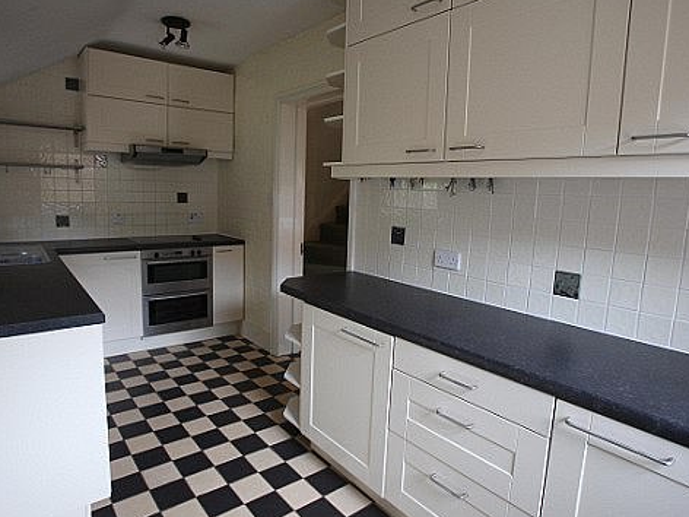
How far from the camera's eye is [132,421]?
92.5 inches

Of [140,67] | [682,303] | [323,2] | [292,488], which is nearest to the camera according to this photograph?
[682,303]

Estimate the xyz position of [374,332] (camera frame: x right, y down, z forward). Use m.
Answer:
(0.11, 0.29, 1.70)

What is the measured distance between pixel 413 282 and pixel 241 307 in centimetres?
204

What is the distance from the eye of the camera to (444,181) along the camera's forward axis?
204 cm

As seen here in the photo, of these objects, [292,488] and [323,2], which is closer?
[292,488]

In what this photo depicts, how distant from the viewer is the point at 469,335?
152 centimetres

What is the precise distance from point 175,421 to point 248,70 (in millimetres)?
2737

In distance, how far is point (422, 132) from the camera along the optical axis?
174 centimetres

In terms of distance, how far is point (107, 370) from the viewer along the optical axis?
9.73ft

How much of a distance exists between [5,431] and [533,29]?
218cm

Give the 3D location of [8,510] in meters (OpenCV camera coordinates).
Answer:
(-1.14, 0.85, 1.37)

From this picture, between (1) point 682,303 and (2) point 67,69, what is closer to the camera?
(1) point 682,303

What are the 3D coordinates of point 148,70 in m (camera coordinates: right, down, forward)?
(-1.57, -1.49, 3.17)

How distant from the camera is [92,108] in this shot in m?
2.97

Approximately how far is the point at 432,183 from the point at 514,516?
1376 mm

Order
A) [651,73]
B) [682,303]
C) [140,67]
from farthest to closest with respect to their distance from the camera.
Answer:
1. [140,67]
2. [682,303]
3. [651,73]

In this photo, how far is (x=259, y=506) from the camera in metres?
1.79

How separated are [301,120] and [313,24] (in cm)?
68

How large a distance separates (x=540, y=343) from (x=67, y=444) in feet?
5.54

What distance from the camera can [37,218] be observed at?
3142 millimetres

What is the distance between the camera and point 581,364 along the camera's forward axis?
1.32 meters

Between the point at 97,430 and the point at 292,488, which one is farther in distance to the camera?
the point at 292,488
